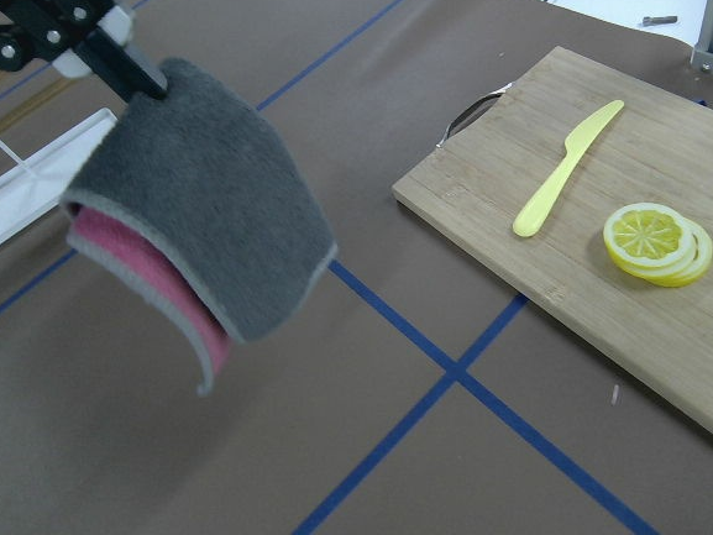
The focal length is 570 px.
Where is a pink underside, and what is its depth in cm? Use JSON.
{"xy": [99, 229], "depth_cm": 26.9}
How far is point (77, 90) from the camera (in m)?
0.81
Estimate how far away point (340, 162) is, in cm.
59.3
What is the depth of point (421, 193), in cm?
52.2
